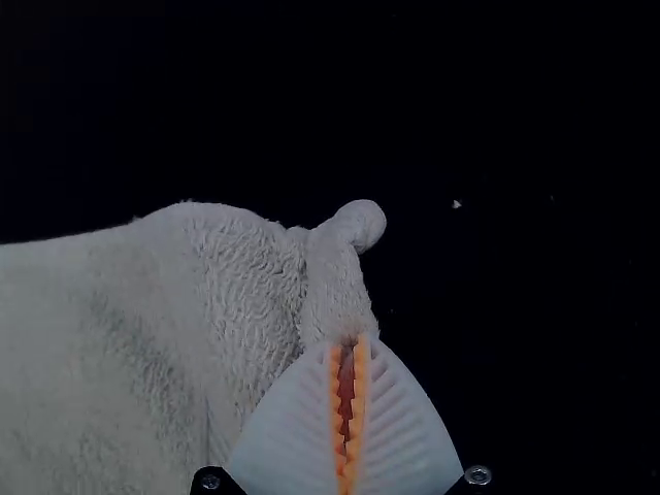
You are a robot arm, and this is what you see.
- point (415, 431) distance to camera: 10.2 cm
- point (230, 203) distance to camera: 18.6 cm
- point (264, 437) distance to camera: 10.3 cm
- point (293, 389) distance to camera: 11.3 cm
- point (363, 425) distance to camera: 10.4 cm
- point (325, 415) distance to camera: 10.7 cm
